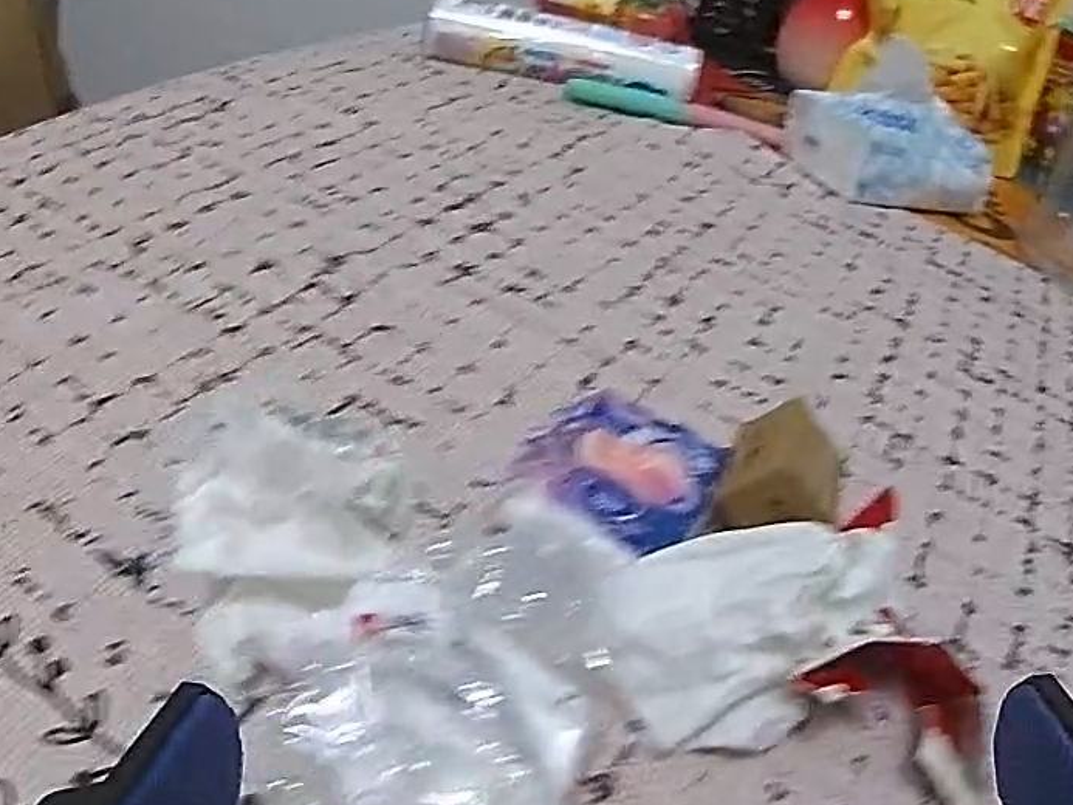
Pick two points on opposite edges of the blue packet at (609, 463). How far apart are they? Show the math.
Actual size ~ 6.0 cm
Edge pixels: (542, 429), (712, 516)
Apparent size = sqrt((712 - 542)**2 + (516 - 429)**2) = 191 px
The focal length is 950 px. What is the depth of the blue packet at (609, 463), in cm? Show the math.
Depth = focal length * actual size / apparent size = 950 * 6.0 / 191 = 29.8 cm
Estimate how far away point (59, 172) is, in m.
0.412
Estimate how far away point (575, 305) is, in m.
0.413
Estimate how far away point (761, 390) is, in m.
0.393
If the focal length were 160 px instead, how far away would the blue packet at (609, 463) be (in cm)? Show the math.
Depth = focal length * actual size / apparent size = 160 * 6.0 / 191 = 5.0 cm
